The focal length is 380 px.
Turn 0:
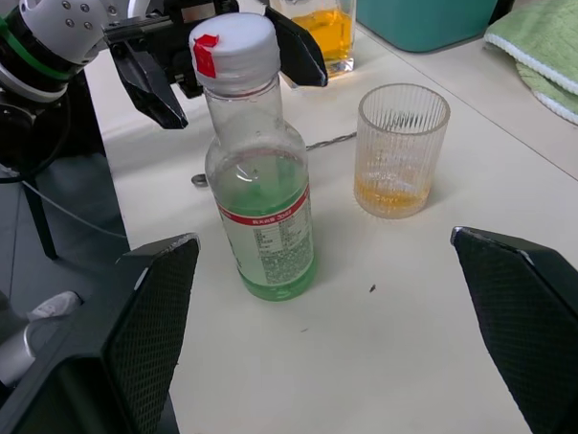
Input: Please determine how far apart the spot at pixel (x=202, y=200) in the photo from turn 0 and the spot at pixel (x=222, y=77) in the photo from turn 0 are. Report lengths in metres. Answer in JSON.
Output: {"result_m": 0.22}
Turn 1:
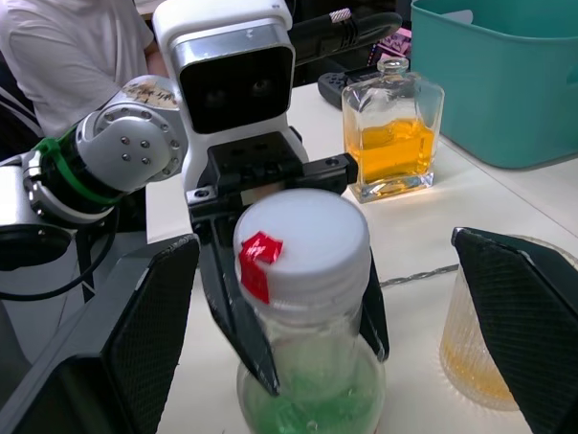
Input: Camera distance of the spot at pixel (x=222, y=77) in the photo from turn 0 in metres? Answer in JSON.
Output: {"result_m": 0.15}
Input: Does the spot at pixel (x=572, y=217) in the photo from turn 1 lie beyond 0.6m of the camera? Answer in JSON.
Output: {"result": false}
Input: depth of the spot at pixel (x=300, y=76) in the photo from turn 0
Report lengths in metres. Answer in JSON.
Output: {"result_m": 0.21}
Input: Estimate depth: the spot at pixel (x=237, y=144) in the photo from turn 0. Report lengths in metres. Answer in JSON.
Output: {"result_m": 0.19}
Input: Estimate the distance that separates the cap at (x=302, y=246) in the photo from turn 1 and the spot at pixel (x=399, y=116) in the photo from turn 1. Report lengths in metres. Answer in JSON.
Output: {"result_m": 0.31}
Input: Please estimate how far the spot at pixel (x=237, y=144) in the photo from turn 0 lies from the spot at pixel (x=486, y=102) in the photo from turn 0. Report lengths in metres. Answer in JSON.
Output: {"result_m": 0.37}
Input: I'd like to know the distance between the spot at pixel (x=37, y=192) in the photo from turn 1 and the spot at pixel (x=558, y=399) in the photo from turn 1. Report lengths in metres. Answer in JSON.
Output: {"result_m": 0.30}
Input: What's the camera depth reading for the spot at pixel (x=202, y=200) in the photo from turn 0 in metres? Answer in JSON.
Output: {"result_m": 0.36}
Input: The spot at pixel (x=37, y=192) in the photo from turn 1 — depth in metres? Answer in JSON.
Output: {"result_m": 0.26}
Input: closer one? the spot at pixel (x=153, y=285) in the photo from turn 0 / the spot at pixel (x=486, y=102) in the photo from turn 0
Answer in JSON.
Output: {"result": "spot at pixel (x=153, y=285) in the photo from turn 0"}
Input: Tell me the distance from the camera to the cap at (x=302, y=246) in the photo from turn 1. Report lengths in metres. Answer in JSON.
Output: {"result_m": 0.10}
